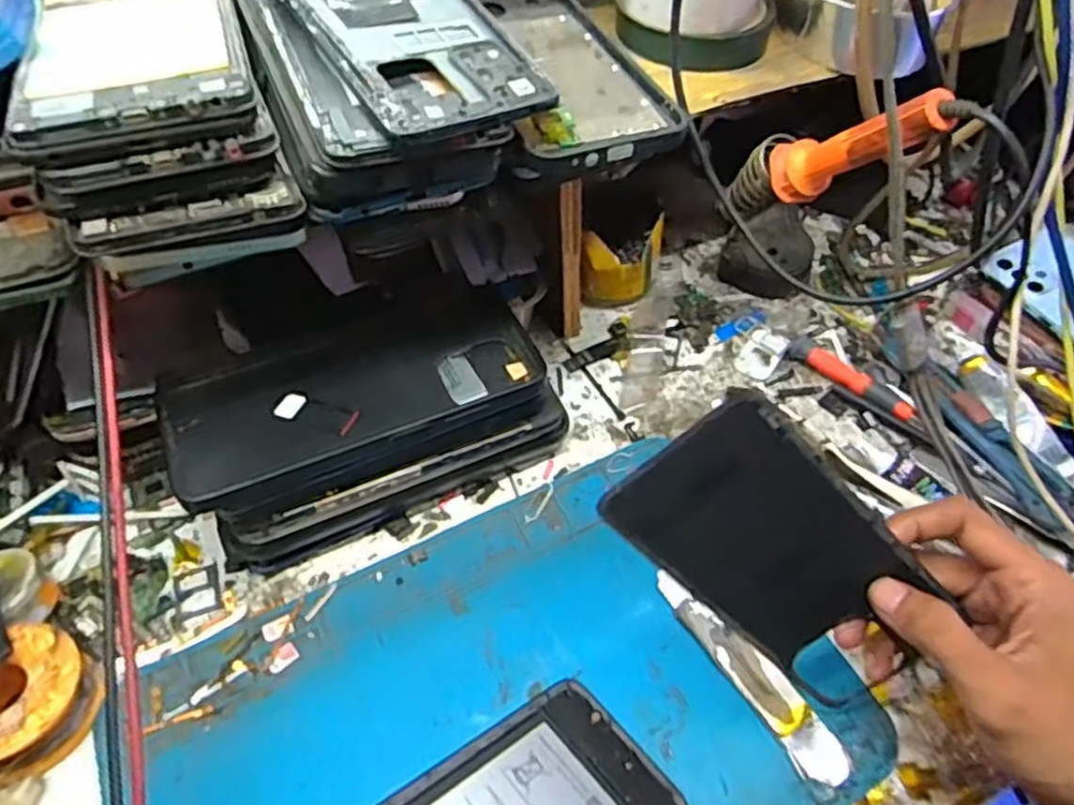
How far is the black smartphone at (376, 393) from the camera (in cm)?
35.9
